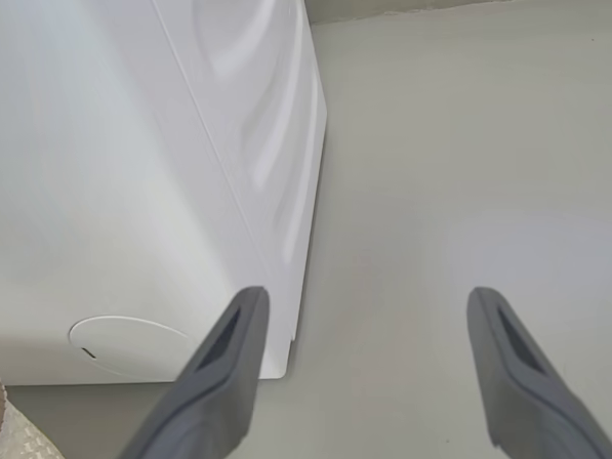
Compare the depth of the washing machine at (53,110) and the point at (324,221). Which is farther?
Answer: The point at (324,221) is the more distant one.
I'm trying to figure out if the point at (418,231) or the point at (146,8) is closer to the camera. Which?
Answer: Going with the point at (146,8).
depth from camera for the point at (546,156)
A rough figure will do.
Answer: Maybe 548 mm.
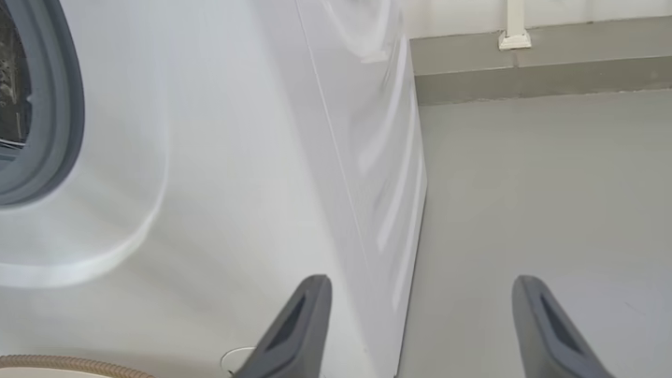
Compare the depth of the point at (310,190) and the point at (630,323). Which is farther?
Answer: The point at (630,323) is the more distant one.
I'm trying to figure out if the point at (508,103) or the point at (259,259) is closer to the camera. Which?
Answer: Going with the point at (259,259).
depth from camera for the point at (90,90)
A rough figure will do.
Answer: Maybe 305 mm.
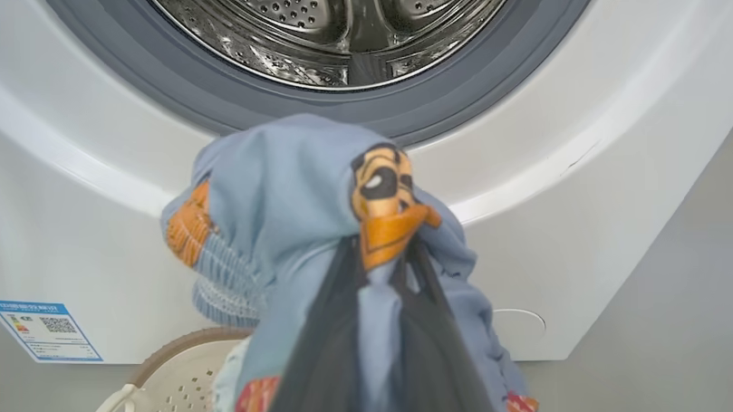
depth from camera for the seal at (114,32)
A rough figure will do.
Answer: Maybe 243 mm.
